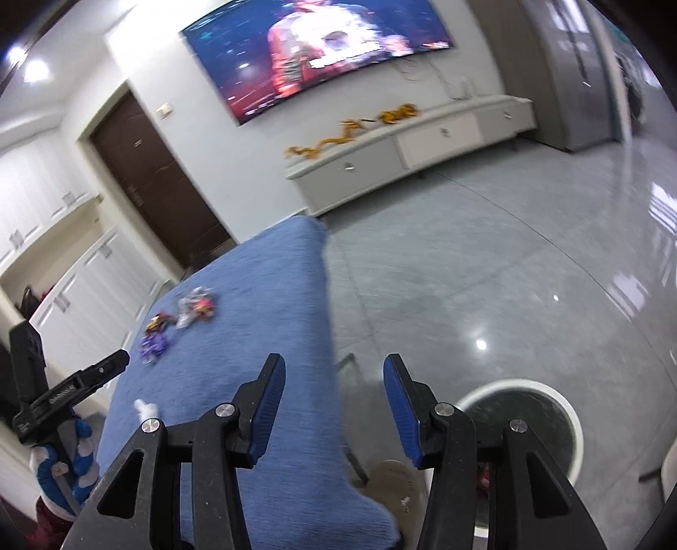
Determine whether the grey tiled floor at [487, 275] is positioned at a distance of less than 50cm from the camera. nope
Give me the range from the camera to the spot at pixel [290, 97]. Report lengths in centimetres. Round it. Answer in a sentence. The photo places the spot at pixel [290, 97] at a depth of 120cm.
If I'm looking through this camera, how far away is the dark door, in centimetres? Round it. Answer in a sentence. The estimated depth of the dark door from the camera is 194cm.
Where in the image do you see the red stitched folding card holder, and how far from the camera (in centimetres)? I don't see any red stitched folding card holder in this image.
